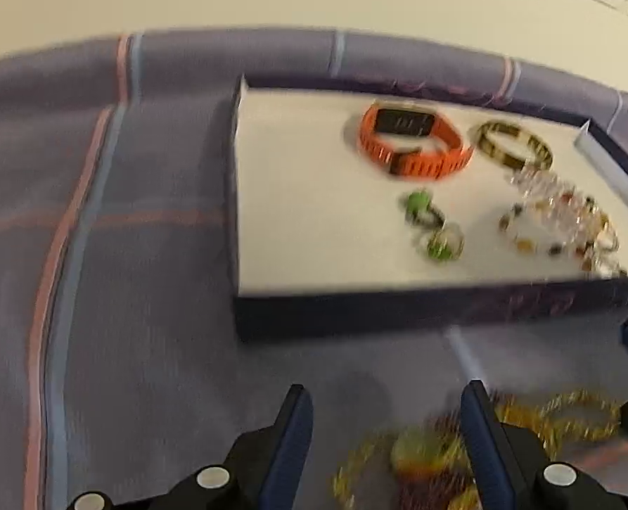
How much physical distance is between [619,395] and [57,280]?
0.259 m

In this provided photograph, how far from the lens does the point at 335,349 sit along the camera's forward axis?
0.163 metres

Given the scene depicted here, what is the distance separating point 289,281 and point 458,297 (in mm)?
70

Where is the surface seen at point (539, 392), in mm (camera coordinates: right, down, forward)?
(92, 57, 154)

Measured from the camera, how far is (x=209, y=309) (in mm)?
170

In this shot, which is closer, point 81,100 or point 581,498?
point 581,498

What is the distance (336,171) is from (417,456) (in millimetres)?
163

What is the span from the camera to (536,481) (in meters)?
0.067

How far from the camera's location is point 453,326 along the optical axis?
0.564 ft

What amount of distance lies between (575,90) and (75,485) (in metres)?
0.504

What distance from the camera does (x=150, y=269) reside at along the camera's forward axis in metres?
0.181

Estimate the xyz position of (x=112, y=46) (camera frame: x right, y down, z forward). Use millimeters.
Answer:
(-163, -163, 285)

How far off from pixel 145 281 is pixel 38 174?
0.392ft

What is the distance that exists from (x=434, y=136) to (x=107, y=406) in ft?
0.817

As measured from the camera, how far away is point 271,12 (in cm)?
31.1

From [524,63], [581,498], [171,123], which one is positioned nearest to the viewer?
[581,498]

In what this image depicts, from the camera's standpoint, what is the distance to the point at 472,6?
326 millimetres

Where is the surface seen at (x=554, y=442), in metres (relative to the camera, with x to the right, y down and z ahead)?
(0.090, 0.072, 0.136)

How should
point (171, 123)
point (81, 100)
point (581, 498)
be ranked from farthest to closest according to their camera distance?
point (81, 100), point (171, 123), point (581, 498)

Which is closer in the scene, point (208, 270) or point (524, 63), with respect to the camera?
point (208, 270)

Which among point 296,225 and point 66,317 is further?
point 296,225

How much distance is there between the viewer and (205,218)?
0.207 m

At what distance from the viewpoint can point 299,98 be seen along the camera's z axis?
27.8 centimetres
